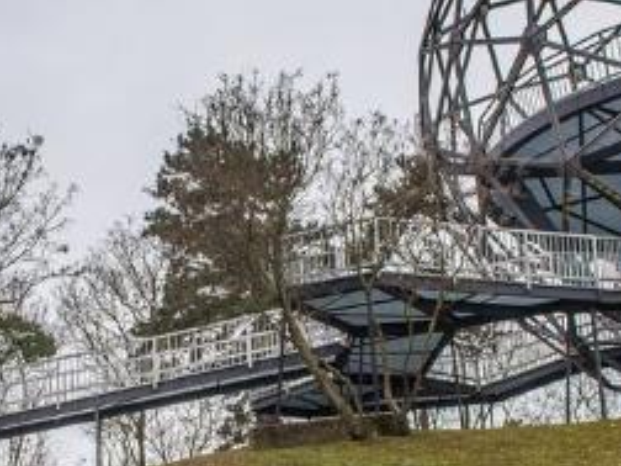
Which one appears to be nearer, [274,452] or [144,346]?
[274,452]

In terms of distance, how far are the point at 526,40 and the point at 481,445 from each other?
29.7 feet

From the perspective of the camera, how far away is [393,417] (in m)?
24.0

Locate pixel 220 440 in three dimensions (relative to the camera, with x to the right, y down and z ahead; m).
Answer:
(-2.47, 5.65, 37.63)

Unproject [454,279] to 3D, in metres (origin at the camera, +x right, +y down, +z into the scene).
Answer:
(2.71, 0.89, 26.44)

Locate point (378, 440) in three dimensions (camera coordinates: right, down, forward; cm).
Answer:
(111, 344, 2307)

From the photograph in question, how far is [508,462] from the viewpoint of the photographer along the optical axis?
2027cm

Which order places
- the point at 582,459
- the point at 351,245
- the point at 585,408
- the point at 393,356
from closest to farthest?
the point at 582,459 < the point at 351,245 < the point at 393,356 < the point at 585,408

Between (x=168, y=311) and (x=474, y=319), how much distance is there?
11161 mm

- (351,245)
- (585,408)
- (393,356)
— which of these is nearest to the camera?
(351,245)

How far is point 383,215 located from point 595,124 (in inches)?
224

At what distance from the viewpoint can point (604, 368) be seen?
33.8 meters

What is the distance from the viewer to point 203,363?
27.9 meters

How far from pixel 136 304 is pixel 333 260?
14847 mm

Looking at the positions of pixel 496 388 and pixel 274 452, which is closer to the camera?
pixel 274 452

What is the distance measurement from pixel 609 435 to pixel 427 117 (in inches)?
391

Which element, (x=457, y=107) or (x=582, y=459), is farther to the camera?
(x=457, y=107)

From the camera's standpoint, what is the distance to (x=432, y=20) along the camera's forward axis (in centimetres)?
3037

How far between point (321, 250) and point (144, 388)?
4.79 m

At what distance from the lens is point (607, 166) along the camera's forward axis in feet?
99.0

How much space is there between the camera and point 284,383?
29.3 m

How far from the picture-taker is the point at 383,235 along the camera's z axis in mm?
25558

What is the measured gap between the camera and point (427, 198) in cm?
2886
